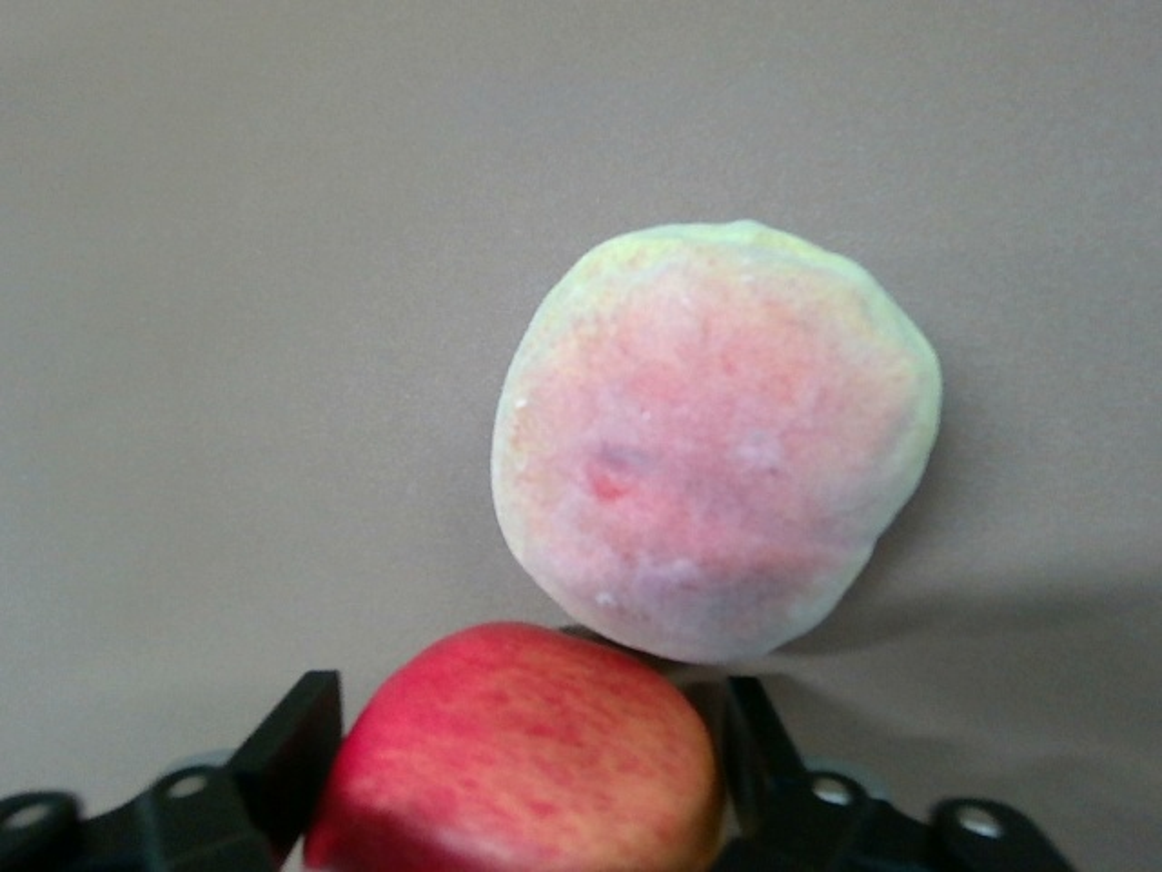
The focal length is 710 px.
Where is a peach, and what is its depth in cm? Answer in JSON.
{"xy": [719, 407], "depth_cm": 9.6}
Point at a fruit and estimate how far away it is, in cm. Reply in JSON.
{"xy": [521, 749], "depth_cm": 11.5}
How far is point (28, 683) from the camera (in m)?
0.239
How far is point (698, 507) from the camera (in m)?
0.096
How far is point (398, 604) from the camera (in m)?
0.186
